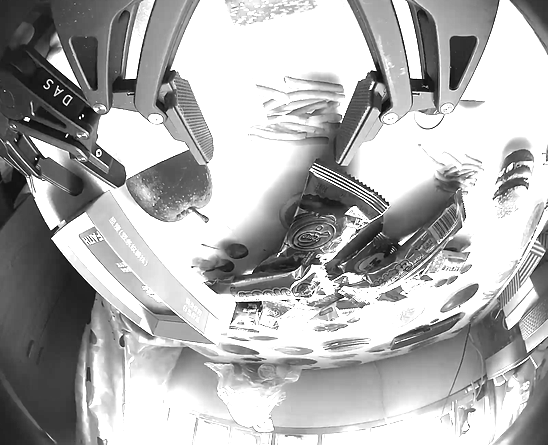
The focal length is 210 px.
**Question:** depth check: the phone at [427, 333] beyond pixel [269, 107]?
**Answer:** yes

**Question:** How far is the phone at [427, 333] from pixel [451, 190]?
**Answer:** approximately 35.7cm

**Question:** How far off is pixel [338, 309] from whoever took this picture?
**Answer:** approximately 18.7cm

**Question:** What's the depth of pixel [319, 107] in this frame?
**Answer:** approximately 10.7cm

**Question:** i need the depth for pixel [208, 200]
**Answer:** approximately 15.1cm

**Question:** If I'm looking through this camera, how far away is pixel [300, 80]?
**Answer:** approximately 9.8cm

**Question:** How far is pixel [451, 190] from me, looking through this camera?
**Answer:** approximately 12.6cm

